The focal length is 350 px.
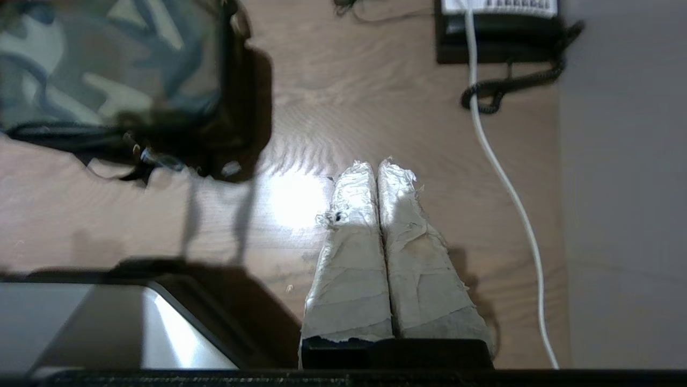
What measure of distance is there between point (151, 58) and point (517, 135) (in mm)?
598

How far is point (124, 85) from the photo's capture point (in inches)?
18.23

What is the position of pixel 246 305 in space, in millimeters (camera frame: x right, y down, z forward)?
(-176, 195, 611)

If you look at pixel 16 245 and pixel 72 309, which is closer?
pixel 72 309

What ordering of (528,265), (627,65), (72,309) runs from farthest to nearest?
1. (528,265)
2. (627,65)
3. (72,309)

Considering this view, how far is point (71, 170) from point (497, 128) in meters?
0.79

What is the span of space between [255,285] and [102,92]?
14.81 inches

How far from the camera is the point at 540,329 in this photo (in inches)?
23.55

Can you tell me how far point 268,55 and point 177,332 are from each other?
496mm

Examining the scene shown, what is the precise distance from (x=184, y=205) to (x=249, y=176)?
0.13m

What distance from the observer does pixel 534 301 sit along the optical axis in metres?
0.60

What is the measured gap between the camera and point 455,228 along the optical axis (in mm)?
611

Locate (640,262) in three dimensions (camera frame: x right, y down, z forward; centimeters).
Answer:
(37.8, 8.7, 43.8)

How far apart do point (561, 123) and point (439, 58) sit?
9.56 inches

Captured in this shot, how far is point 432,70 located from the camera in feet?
2.08

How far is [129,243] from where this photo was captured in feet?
2.05

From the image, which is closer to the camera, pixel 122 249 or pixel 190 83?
pixel 190 83

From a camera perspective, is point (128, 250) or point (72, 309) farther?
point (128, 250)

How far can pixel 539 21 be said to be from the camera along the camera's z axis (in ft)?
1.87

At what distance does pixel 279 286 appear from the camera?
24.09 inches

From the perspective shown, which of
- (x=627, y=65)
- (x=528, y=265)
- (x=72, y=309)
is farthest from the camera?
(x=528, y=265)

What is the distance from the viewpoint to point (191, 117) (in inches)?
18.18

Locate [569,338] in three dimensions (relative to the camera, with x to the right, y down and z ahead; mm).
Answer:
(391, 252, 599)
